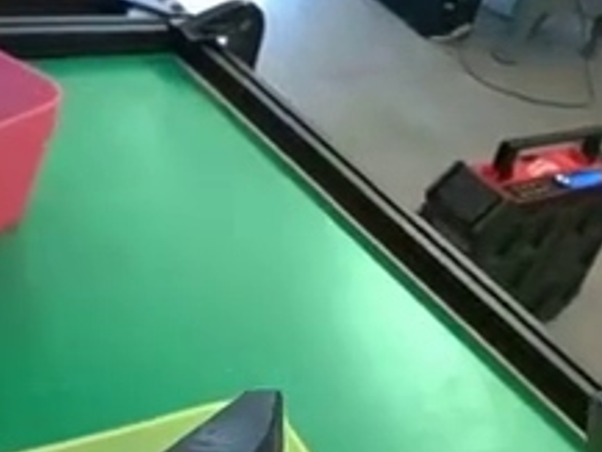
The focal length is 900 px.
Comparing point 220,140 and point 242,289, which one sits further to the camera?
point 220,140

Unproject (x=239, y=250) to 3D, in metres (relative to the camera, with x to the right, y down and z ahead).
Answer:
(-0.031, 0.014, 0.479)

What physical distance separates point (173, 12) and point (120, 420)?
1.205 feet

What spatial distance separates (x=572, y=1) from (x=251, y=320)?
374.6 cm

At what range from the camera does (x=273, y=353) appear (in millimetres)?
420

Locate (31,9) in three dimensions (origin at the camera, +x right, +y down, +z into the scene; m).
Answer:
(-0.177, -0.143, 0.628)

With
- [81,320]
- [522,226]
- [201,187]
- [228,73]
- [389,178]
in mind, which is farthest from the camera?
[389,178]

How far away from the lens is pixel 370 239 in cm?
52.5

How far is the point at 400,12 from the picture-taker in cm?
337.2

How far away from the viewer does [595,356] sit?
1.972 metres

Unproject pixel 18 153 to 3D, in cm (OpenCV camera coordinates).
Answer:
(-12.4, -3.1, 41.3)

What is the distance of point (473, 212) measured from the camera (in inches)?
63.64

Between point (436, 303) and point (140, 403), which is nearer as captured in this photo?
point (140, 403)

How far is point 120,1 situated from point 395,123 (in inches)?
77.94

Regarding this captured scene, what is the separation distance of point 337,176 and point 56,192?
0.549ft

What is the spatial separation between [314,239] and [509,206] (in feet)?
3.813

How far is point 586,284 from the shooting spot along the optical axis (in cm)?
223.5

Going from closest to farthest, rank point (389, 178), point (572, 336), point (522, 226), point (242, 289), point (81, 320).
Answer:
point (81, 320), point (242, 289), point (522, 226), point (572, 336), point (389, 178)

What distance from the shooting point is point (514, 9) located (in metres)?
3.348

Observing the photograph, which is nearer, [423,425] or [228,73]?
[423,425]

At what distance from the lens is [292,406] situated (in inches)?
15.57

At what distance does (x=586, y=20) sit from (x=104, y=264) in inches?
149.62

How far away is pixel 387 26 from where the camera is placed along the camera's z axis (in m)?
3.209
